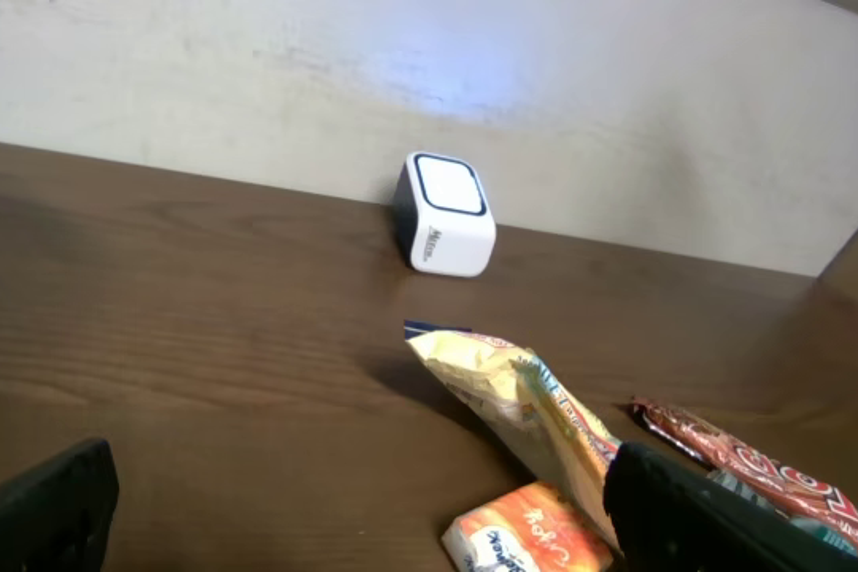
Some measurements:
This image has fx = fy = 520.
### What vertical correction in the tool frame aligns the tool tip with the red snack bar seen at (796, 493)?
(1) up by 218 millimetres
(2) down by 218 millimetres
2

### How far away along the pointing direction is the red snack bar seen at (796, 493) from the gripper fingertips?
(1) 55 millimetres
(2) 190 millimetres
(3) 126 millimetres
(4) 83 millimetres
2

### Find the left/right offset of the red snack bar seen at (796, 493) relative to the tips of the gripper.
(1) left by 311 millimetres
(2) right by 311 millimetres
2

